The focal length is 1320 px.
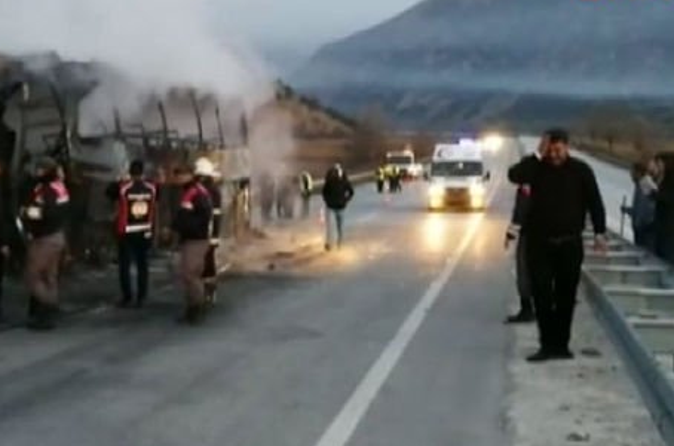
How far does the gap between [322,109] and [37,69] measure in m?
38.2

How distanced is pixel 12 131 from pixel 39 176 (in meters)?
4.32

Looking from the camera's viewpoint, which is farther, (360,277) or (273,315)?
(360,277)

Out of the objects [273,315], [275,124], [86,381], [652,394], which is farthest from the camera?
[275,124]

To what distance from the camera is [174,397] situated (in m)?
9.25

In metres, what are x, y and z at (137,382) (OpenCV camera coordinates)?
(-1.49, 1.19, 9.86)

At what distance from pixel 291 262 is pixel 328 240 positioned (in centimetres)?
355

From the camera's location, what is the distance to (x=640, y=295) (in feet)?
32.8

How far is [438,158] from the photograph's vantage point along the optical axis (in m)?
46.1

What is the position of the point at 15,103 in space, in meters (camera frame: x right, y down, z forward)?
(-4.29, -1.60, 17.57)

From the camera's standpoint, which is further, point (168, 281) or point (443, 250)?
point (443, 250)

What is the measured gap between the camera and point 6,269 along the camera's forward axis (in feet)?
55.9

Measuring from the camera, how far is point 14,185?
1689 centimetres

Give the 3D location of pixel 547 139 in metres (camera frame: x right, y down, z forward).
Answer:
(1.71, -0.68, 10.77)

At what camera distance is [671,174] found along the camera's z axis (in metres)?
16.5

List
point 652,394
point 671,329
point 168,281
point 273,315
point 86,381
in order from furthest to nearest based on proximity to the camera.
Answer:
point 168,281 → point 273,315 → point 86,381 → point 671,329 → point 652,394

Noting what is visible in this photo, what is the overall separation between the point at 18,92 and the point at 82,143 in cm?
151

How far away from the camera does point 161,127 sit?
2143 centimetres

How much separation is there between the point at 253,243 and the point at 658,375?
63.8 ft

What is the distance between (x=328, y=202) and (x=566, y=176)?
1439 centimetres

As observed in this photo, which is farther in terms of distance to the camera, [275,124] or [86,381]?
[275,124]

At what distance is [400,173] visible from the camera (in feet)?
215

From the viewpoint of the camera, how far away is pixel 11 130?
1759 cm
